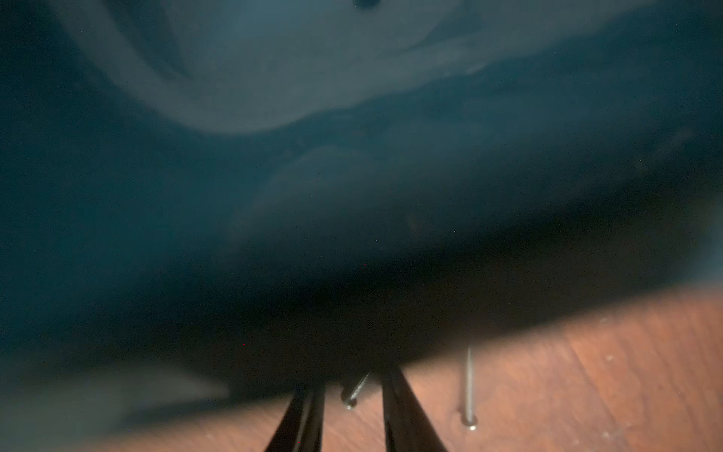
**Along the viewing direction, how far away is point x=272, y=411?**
The depth is 0.100m.

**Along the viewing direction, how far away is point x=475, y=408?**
The depth is 0.106m.

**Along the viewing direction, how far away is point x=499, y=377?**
The depth is 0.101m.

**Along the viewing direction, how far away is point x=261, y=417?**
The depth is 0.101m.

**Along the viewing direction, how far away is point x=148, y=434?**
The depth is 0.102m.

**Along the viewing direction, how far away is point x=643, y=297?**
The depth is 0.094m.

